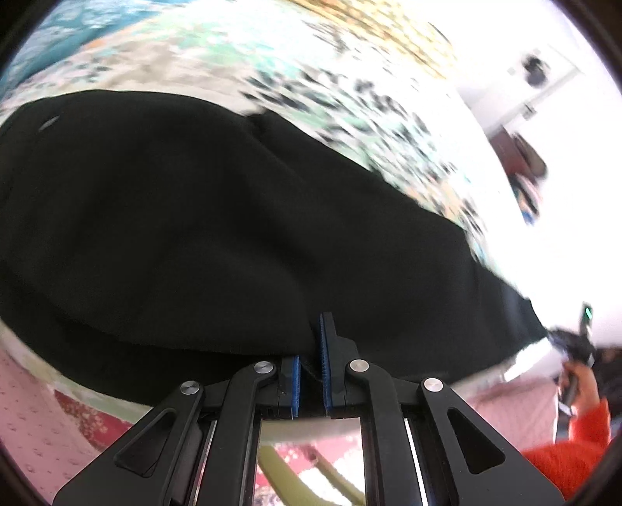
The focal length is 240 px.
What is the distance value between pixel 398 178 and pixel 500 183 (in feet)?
2.253

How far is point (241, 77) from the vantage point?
0.268 metres

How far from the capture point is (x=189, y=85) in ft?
0.728

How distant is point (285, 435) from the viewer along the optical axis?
147 millimetres

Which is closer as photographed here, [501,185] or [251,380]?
[251,380]

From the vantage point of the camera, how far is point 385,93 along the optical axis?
44.1 cm

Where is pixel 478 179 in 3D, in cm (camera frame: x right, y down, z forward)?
(48.0, -22.2, 52.4)

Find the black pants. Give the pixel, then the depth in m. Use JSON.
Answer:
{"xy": [218, 217], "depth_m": 0.123}

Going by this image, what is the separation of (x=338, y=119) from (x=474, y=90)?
3.237 m

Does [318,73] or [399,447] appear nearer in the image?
[399,447]

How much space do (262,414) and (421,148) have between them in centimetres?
50.0

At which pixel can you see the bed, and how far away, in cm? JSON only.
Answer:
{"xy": [342, 104], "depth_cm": 34.7}

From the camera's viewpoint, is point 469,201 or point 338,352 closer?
point 338,352

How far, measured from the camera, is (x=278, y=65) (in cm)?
31.7

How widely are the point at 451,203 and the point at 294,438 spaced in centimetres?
42.8

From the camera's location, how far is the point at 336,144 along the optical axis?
0.287m

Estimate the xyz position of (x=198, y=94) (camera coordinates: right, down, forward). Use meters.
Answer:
(-0.133, -0.199, 0.222)

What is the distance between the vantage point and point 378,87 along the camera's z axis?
43.9 cm

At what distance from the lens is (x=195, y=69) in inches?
9.36
